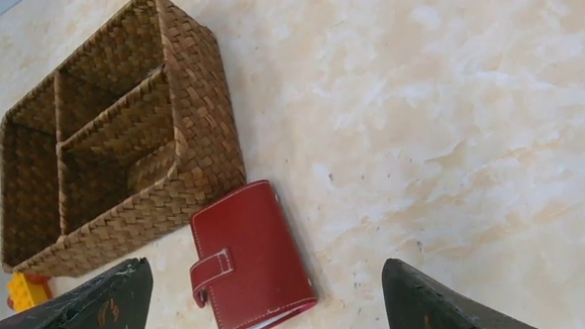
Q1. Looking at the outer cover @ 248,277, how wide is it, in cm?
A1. 8.5

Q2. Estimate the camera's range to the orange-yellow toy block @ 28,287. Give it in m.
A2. 0.490

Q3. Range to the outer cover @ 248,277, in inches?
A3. 12.4

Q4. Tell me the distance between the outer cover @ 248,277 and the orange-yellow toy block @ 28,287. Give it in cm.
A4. 32.1

